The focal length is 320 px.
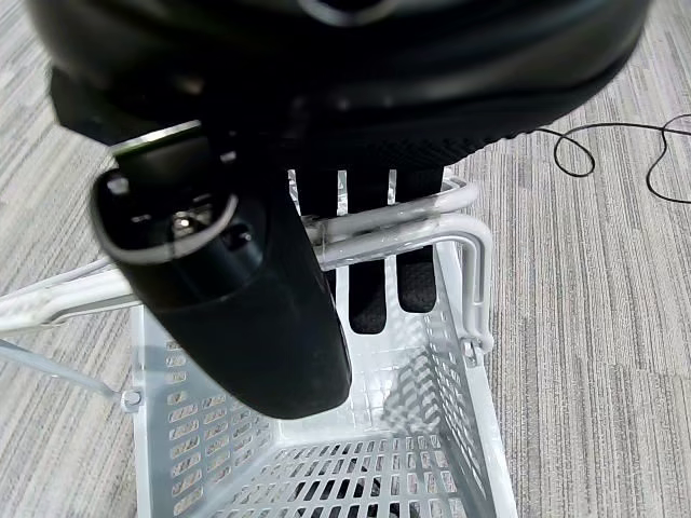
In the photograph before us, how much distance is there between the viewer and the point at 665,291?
68.5cm

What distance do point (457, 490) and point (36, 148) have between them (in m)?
1.198

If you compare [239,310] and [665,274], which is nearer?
[239,310]

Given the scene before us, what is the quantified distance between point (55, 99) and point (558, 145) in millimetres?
1038

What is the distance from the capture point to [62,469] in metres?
0.560

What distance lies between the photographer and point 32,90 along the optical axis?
954 millimetres

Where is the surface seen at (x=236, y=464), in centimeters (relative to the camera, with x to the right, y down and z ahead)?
(-11.1, 20.1, 33.8)

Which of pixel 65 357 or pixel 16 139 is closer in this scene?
pixel 65 357

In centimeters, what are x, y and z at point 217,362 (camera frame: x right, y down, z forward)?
(-2.8, 2.1, 7.3)

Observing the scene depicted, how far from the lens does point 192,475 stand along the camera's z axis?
0.915 feet

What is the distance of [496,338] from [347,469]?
413mm

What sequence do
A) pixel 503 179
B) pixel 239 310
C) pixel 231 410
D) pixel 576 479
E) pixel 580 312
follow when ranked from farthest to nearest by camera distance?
1. pixel 503 179
2. pixel 580 312
3. pixel 576 479
4. pixel 231 410
5. pixel 239 310

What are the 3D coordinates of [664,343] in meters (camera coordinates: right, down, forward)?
(0.632, 0.147, 0.643)

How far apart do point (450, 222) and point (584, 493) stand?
0.699 metres

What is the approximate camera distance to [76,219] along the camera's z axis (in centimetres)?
77.3

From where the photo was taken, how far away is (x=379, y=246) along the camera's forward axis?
98mm

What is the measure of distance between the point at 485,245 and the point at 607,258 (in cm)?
80.6

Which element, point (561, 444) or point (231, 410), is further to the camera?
point (561, 444)

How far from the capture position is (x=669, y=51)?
3.334 feet

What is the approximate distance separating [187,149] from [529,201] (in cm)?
87.0

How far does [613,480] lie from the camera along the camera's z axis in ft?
1.814

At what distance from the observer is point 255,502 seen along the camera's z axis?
33.2 centimetres

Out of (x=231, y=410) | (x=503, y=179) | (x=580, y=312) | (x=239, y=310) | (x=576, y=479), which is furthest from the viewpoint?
(x=503, y=179)
